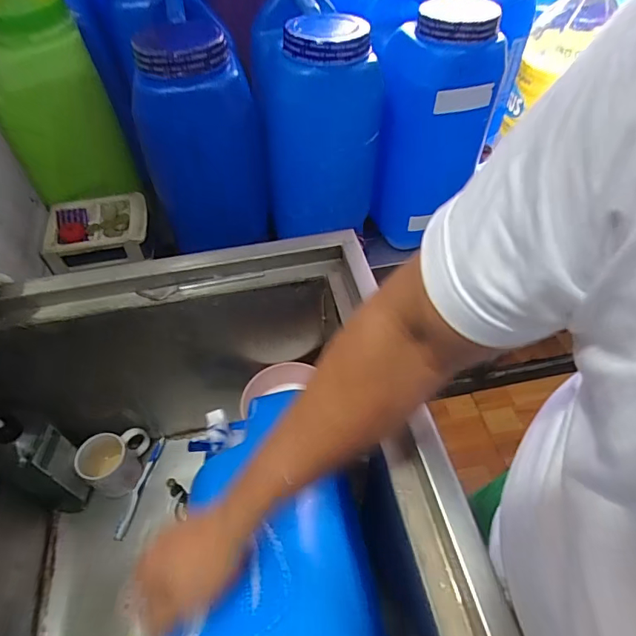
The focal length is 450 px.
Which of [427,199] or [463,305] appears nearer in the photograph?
[463,305]

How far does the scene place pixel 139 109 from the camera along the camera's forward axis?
598mm

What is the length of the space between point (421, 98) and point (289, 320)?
0.406 metres

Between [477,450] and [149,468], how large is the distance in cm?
83.5

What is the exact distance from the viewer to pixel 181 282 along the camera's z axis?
23.38 inches

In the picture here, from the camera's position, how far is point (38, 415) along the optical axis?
673 millimetres

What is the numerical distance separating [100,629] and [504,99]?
1188 mm

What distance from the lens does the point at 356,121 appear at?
0.678 m

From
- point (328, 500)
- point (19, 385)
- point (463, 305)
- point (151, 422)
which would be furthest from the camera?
point (151, 422)

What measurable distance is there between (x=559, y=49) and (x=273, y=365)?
2.875ft

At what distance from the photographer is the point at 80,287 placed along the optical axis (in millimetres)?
565

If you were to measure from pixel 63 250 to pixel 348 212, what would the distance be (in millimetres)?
490

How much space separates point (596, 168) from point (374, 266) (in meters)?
0.735

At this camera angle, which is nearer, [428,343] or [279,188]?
[428,343]

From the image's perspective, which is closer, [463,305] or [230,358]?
[463,305]

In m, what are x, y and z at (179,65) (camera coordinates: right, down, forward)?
(-0.177, -0.321, 0.570)

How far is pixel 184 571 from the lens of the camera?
0.351 m

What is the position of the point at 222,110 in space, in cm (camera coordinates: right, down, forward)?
(-13.4, -29.2, 63.0)

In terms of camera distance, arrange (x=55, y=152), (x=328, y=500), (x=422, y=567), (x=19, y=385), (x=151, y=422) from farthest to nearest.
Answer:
(x=151, y=422) → (x=55, y=152) → (x=19, y=385) → (x=328, y=500) → (x=422, y=567)

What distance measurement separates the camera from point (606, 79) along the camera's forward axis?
17.9 centimetres

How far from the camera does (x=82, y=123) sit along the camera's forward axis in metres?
0.723

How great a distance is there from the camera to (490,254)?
9.85 inches

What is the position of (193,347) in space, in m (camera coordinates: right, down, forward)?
(-0.259, 0.061, 0.935)
